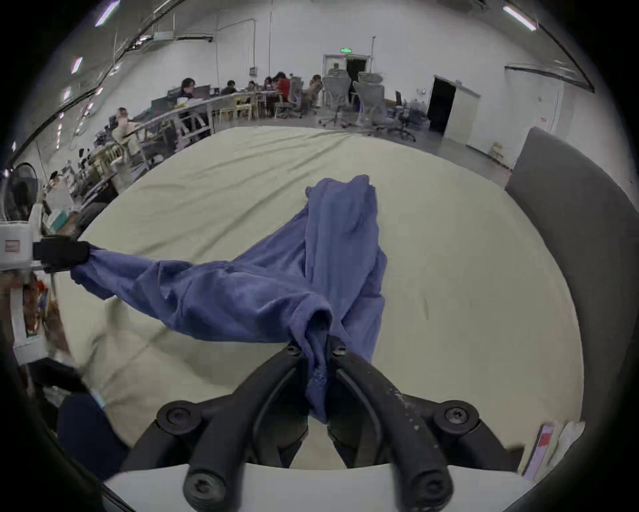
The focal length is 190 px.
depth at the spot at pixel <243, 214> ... 39.5 cm
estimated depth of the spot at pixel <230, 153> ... 66.7 cm
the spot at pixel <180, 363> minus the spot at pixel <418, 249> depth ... -16.8 cm
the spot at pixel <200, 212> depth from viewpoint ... 39.9 cm
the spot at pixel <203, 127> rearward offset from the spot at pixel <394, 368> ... 95.9 cm
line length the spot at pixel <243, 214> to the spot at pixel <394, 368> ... 40.7 cm
